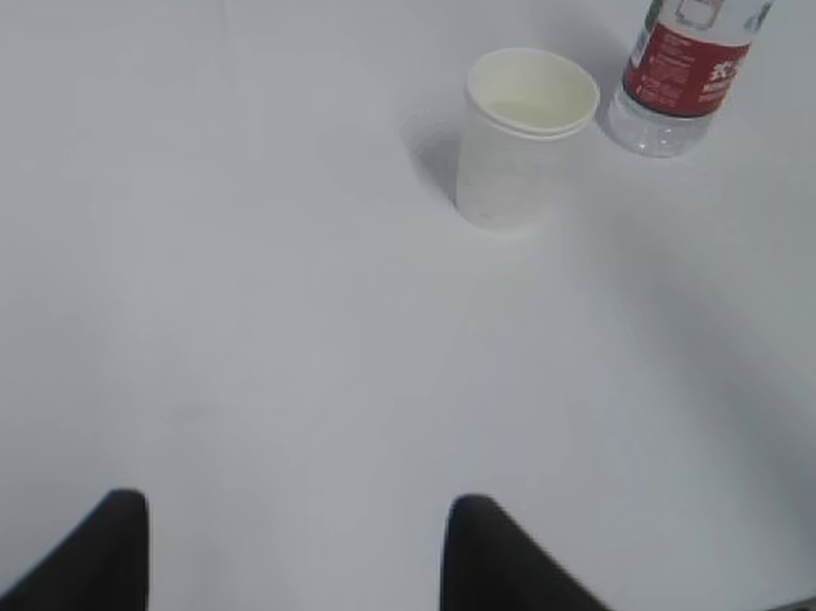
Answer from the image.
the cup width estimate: 6 centimetres
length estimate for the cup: 10 centimetres
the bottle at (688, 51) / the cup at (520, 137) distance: 14 centimetres
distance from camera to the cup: 42 centimetres
